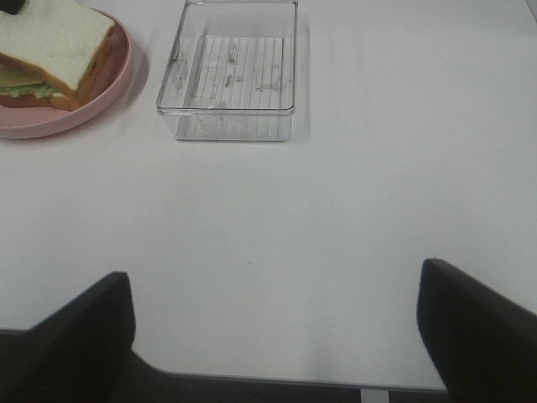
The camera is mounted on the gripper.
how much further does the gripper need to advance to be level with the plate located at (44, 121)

about 31.4 cm

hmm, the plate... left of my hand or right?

left

